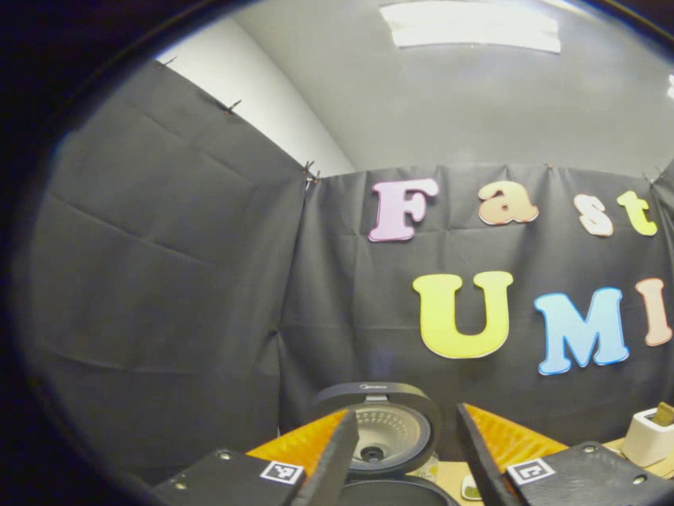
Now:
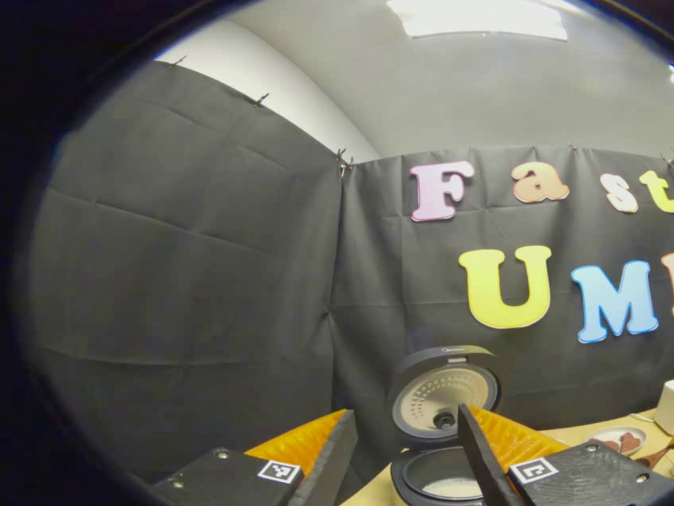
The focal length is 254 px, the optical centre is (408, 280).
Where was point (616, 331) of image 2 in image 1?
[582, 362]
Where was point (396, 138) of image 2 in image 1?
[370, 151]
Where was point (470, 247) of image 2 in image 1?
[426, 270]
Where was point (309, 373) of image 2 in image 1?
[254, 391]
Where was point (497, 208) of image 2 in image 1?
[459, 230]
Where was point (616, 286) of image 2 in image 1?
[584, 315]
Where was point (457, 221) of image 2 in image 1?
[415, 242]
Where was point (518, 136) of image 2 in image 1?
[496, 157]
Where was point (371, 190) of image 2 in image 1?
[331, 206]
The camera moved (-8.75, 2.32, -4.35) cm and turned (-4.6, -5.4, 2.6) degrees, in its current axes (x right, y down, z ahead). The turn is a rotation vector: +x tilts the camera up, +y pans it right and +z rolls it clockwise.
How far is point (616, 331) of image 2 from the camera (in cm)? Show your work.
Same point in image 1: (582, 362)
Lens distortion: too large to triangulate
Depth by eye ≈ 64.4 cm
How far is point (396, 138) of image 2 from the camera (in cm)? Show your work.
Same point in image 1: (370, 151)
Lens distortion: too large to triangulate
Depth by eye ≈ 236.6 cm
